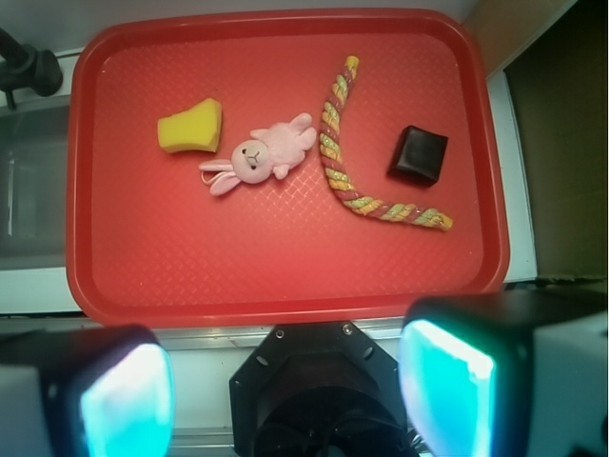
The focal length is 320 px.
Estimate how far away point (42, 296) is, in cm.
31.5
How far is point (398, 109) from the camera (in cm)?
32.4
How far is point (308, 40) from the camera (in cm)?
33.0
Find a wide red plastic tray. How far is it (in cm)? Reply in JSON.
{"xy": [106, 275], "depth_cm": 30.3}
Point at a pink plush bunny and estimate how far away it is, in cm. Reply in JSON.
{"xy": [263, 159], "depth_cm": 29.8}
